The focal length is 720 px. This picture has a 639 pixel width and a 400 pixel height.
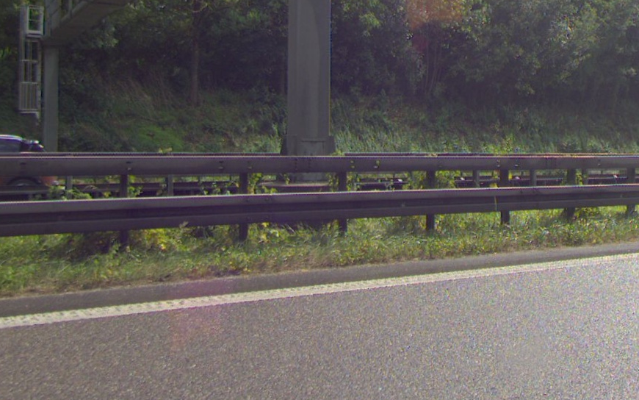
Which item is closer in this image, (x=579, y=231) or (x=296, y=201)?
(x=296, y=201)

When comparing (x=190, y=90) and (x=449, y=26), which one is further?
(x=449, y=26)

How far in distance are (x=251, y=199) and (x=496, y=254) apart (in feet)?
10.5

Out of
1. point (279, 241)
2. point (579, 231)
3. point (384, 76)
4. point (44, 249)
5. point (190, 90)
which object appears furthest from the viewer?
point (384, 76)

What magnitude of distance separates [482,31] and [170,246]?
132ft

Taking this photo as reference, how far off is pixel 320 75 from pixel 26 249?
4.23 metres

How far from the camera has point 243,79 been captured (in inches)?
1585

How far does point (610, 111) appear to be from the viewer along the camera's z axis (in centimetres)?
5132

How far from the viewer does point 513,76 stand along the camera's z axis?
4499 centimetres

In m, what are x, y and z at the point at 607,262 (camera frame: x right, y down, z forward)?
(3.15, 0.65, 7.88)

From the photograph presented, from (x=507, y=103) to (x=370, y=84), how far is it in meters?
9.56

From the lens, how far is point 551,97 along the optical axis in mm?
51244

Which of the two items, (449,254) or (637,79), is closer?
(449,254)

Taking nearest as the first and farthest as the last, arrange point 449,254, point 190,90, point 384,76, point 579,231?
1. point 449,254
2. point 579,231
3. point 190,90
4. point 384,76

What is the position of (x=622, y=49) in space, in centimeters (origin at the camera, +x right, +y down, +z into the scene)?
(2264, -1074, 5241)

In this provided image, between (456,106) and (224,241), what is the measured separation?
129 ft

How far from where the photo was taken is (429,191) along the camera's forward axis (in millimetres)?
9183

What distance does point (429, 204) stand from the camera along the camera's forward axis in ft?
29.9

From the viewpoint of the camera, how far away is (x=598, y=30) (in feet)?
177

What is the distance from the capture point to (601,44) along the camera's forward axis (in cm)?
5268

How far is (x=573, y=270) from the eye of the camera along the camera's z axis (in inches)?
295

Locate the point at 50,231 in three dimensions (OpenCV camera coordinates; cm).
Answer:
(-297, 32, 821)

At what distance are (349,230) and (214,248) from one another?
1834mm
